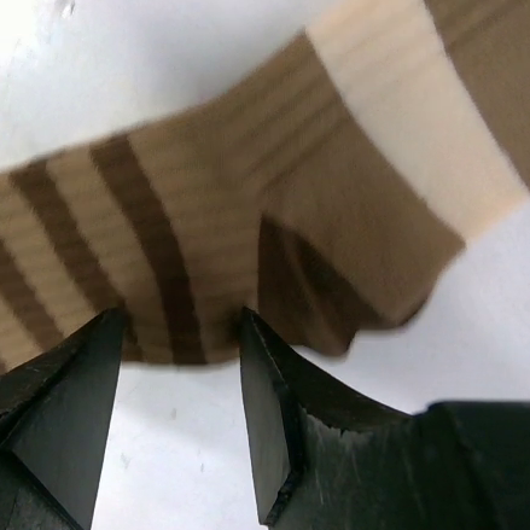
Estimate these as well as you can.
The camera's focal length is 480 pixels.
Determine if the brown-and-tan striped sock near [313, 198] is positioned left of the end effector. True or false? False.
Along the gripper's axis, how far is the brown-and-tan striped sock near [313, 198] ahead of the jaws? About 12 millimeters.
